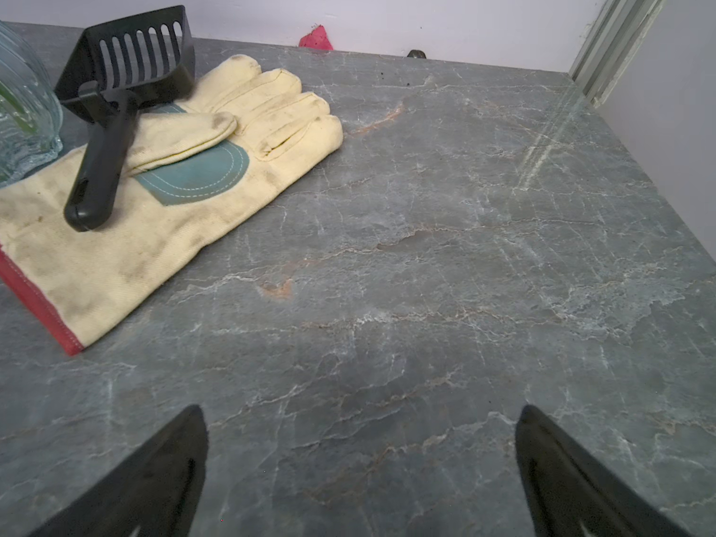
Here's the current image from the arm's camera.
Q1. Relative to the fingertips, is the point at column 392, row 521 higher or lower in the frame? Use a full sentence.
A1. The point at column 392, row 521 is lower in the frame.

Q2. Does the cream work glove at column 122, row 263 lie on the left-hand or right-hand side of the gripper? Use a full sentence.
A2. The cream work glove at column 122, row 263 is positioned to the gripper's left.

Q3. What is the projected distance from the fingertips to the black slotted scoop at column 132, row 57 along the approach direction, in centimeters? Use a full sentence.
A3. Along the gripper's pointing direction, the black slotted scoop at column 132, row 57 lies ahead of the fingertips by 25.1 cm.

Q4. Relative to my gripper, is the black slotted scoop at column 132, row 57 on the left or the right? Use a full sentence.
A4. To line up with the black slotted scoop at column 132, row 57, the gripper must shift left.

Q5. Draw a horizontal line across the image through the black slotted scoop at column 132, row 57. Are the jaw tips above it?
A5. No.

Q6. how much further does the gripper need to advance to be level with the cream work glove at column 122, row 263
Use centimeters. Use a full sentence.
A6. Depth-wise, along the approach, the cream work glove at column 122, row 263 lies in front of the fingers by 8.6 cm.

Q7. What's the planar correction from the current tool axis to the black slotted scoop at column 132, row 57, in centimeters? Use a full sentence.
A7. Aligning the claw with the black slotted scoop at column 132, row 57 in gripper coordinates takes 19.8 cm to the left and 10.1 cm up.

